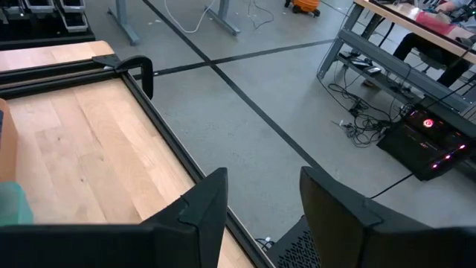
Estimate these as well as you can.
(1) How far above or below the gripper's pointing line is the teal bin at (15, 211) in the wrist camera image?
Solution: Down: 14.9 centimeters.
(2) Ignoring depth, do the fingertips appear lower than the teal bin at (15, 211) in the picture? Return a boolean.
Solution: False.
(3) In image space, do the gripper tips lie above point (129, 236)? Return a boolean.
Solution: True.
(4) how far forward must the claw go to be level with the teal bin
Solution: Approx. 16.1 centimeters.
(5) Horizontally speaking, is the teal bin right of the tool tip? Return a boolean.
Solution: False
